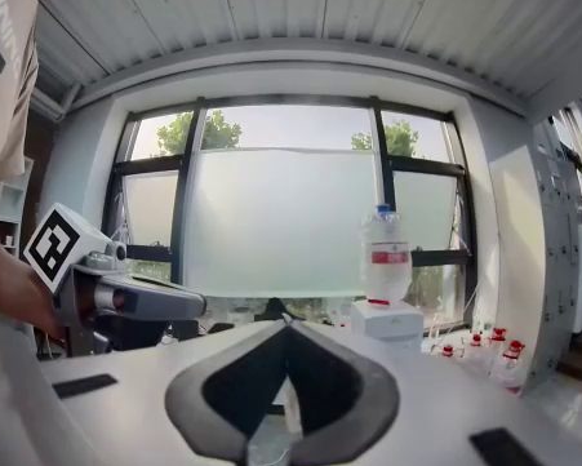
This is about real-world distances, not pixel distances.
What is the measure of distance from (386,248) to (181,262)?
4.842 feet

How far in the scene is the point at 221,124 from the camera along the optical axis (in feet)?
5.369

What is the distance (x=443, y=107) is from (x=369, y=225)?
6.022 feet

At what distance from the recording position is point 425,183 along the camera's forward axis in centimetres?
154.3

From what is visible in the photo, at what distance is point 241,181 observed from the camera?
1.572m

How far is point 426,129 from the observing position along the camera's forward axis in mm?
1637

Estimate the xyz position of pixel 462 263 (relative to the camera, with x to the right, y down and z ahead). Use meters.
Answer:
(1.559, 0.297, 1.427)

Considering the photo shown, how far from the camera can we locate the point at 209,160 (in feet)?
5.241

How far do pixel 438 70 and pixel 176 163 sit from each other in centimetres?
254.9

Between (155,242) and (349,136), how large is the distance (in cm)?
202.1

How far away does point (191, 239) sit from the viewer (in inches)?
60.80

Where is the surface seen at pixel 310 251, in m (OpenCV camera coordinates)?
(0.152, 0.143, 1.517)

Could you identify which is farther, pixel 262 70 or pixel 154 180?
pixel 154 180

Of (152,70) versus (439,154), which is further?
(439,154)

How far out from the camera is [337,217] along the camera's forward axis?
5.017 ft

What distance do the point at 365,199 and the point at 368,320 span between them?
1037 mm

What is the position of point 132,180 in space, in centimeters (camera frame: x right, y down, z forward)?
(-163.4, -53.0, 163.4)

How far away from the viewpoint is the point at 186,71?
1322 millimetres

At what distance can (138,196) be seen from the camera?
162.5cm

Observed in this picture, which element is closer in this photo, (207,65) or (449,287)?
(207,65)

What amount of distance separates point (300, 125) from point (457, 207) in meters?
1.704
